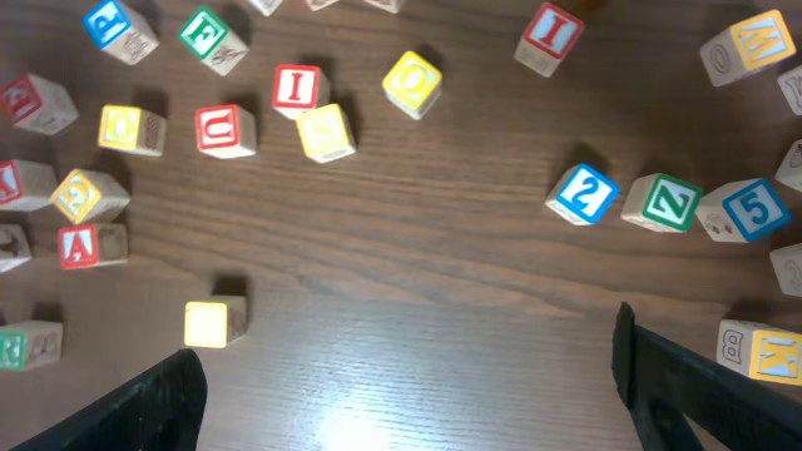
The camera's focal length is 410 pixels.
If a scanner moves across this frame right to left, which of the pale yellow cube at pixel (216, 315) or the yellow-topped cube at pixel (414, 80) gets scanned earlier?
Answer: the yellow-topped cube
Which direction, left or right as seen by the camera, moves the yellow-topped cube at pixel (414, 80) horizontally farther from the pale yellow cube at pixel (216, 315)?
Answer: right
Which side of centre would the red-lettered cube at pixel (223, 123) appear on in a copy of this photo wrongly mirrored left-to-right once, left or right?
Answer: right
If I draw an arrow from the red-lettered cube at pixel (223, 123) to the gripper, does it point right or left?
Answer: right
